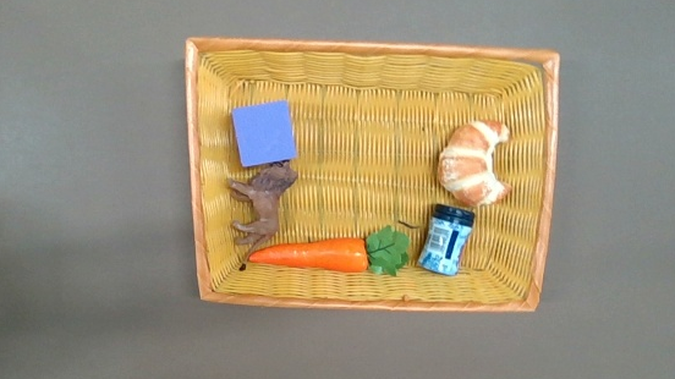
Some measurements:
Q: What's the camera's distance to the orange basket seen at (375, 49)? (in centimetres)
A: 47.8 cm.
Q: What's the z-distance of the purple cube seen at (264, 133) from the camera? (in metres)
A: 0.497 m.
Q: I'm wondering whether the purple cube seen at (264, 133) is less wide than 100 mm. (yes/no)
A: Yes.
